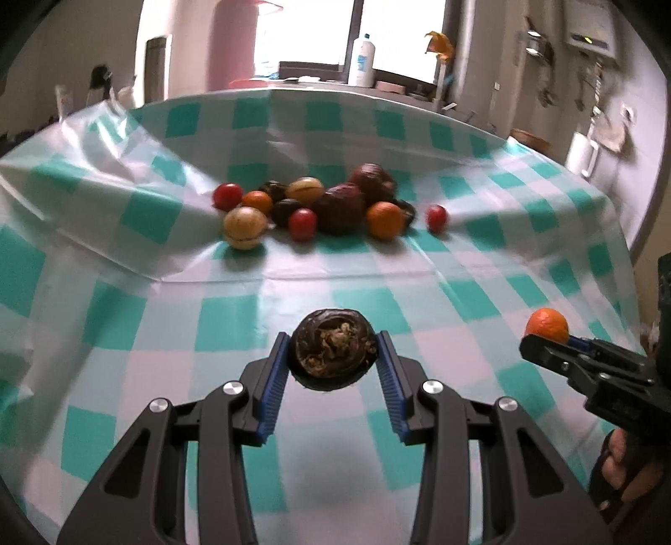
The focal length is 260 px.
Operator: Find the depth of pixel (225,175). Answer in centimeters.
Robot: About 31.4 cm.
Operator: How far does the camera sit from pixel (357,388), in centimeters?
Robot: 16.0 cm, roughly.
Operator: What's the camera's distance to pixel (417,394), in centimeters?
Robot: I'd estimate 7.3 cm.
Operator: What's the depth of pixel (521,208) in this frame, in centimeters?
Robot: It's roughly 32.7 cm from the lens.
